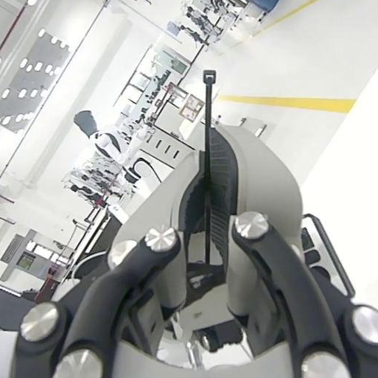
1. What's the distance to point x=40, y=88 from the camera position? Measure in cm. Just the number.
689.7
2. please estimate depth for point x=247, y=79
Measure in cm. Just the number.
420.0
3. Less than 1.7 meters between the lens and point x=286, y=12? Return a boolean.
False
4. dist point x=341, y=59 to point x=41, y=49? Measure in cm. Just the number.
637.8
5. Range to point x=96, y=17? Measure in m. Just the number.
6.521
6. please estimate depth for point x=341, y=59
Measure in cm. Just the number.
229.1
